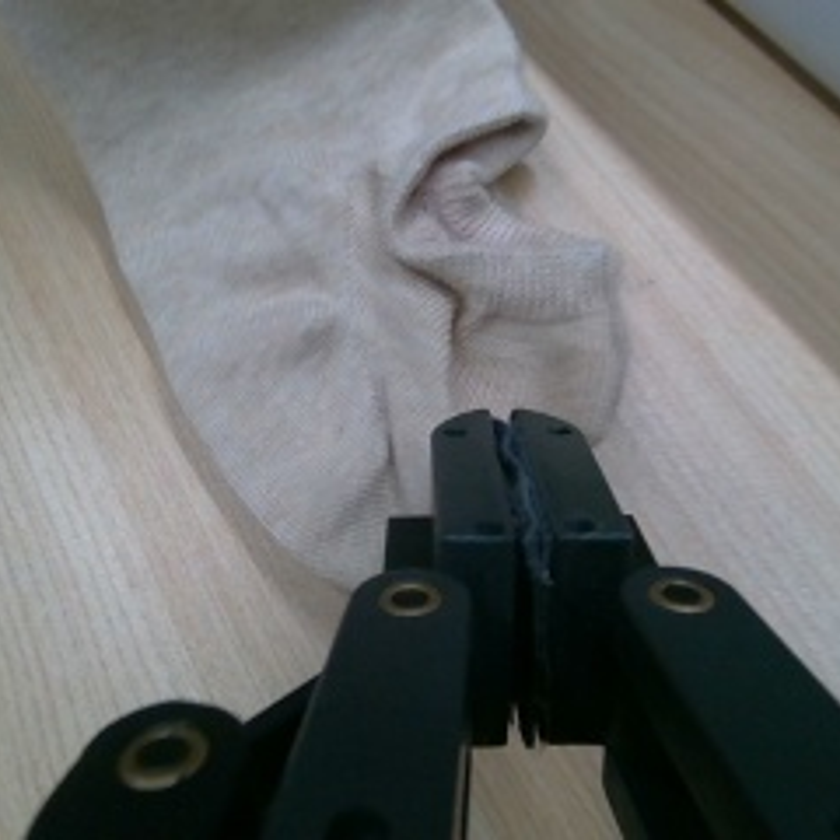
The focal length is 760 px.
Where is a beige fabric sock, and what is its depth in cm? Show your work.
Pixel: (299, 131)
Edge pixels: (143, 307), (540, 124)
Apparent size = √((540 − 143)² + (307 − 124)²) = 437 px
True size ≈ 8.2 cm
Depth = focal length × true size / apparent size = 760 × 8.2 / 437 = 14.3 cm
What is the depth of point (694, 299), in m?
0.146
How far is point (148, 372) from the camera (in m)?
0.142
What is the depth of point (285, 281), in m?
0.135
